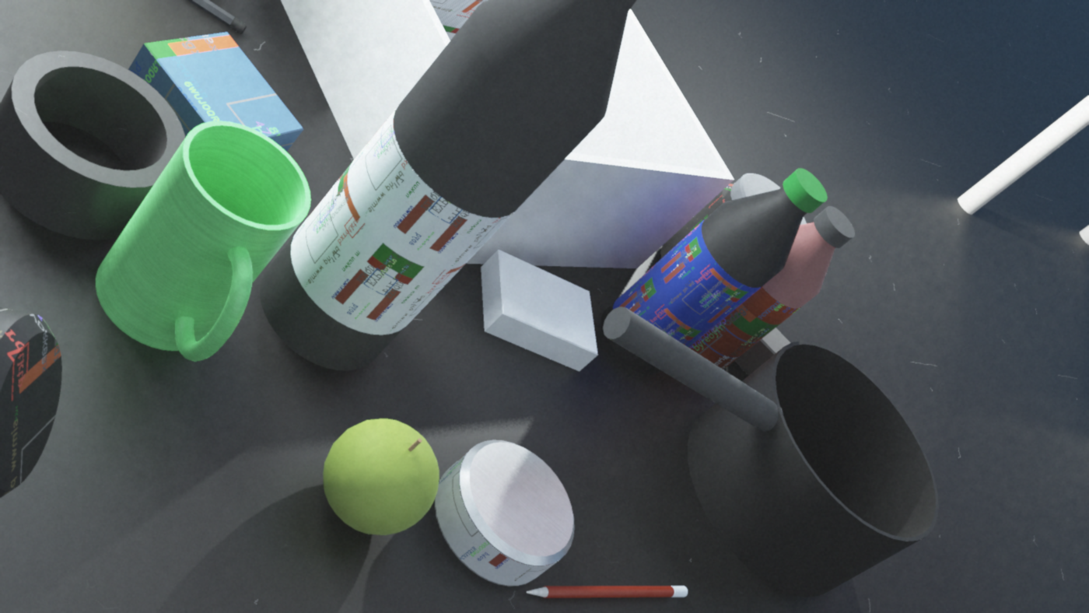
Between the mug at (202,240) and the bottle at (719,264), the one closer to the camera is the mug.
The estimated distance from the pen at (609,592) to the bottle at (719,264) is 25cm.
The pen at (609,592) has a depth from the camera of 79cm.
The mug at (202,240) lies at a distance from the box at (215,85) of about 21cm.
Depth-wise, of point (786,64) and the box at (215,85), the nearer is the box at (215,85).
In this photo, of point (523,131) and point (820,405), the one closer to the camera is point (523,131).
